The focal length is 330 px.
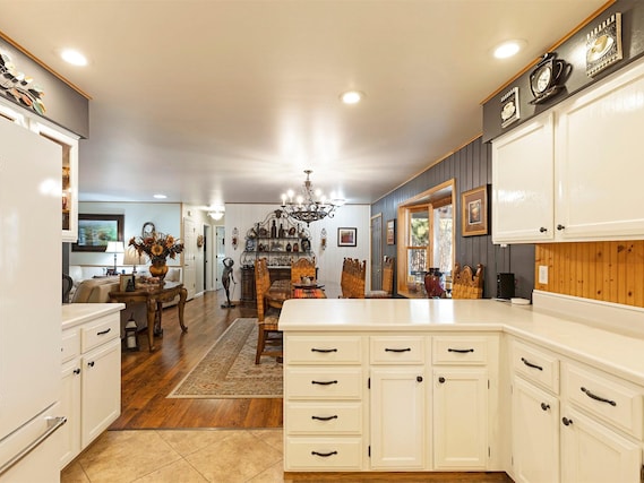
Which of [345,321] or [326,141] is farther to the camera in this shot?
[326,141]

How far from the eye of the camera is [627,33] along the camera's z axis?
4.71ft

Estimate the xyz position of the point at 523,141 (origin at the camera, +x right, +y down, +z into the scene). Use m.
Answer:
(1.22, -0.61, 2.08)

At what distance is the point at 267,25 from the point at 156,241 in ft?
12.2

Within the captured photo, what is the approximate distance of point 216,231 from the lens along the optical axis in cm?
1066

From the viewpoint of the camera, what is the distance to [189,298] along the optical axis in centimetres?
807

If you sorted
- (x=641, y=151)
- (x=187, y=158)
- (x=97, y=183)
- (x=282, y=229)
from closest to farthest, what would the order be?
1. (x=641, y=151)
2. (x=187, y=158)
3. (x=97, y=183)
4. (x=282, y=229)

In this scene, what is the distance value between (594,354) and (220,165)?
3919 mm

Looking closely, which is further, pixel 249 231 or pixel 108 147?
pixel 249 231

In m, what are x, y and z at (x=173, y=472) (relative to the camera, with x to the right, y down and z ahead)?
(-0.87, 1.36, 1.91)

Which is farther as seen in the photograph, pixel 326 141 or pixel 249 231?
pixel 249 231

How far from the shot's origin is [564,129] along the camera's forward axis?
1.78 metres

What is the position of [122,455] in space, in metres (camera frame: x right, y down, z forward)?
(-1.27, 1.36, 2.05)

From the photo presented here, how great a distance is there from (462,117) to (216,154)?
249cm

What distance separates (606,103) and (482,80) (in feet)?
2.54

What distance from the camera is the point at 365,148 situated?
353 centimetres

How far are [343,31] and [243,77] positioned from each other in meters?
0.72

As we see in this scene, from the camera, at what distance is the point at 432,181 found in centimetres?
423

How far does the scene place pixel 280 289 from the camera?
14.6 ft

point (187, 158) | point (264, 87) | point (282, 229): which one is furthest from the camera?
point (282, 229)

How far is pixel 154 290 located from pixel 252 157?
212 centimetres

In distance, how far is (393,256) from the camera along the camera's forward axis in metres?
6.00

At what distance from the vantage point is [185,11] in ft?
4.77
